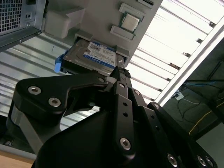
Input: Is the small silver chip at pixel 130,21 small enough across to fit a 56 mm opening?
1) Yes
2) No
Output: 1) Yes
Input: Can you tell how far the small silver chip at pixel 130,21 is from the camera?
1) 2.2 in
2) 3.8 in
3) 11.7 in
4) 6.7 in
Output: 3) 11.7 in
